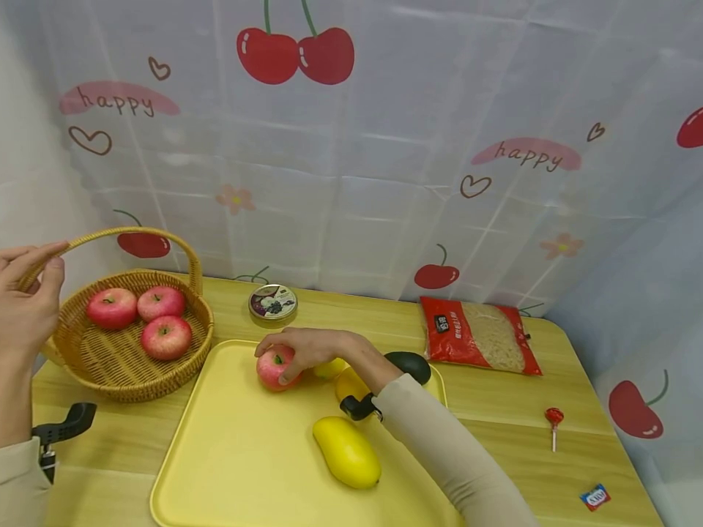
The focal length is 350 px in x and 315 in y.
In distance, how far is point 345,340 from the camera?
50.1 cm

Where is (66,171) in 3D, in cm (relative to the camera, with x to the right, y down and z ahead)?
(-46.4, -16.6, 55.3)

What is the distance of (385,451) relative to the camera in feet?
1.80

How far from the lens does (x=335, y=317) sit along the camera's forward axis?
726 mm

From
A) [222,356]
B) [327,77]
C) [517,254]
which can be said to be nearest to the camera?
[327,77]

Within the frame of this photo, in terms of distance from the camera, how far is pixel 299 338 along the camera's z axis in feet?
1.74

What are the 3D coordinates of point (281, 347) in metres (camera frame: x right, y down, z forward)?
(-0.117, 0.157, 0.582)

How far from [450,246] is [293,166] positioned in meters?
0.35

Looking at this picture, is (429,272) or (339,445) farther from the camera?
(429,272)

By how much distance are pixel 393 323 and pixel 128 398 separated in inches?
19.04

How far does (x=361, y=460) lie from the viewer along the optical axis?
1.601 feet

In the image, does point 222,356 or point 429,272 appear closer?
point 222,356

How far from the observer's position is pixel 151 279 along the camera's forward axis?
66.8cm

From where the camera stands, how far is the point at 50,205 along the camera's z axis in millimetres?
582

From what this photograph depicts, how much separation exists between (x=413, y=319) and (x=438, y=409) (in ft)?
1.10

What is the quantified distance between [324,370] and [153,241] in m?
0.45

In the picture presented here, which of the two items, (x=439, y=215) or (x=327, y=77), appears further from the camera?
(x=439, y=215)

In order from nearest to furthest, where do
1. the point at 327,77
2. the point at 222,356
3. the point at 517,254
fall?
the point at 327,77, the point at 222,356, the point at 517,254

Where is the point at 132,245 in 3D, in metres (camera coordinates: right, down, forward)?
(-0.437, -0.040, 0.680)

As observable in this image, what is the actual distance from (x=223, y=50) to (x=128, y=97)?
16.5 centimetres

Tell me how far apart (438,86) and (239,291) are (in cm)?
56.6

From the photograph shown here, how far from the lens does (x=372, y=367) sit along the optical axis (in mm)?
471

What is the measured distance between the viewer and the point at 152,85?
1.540ft
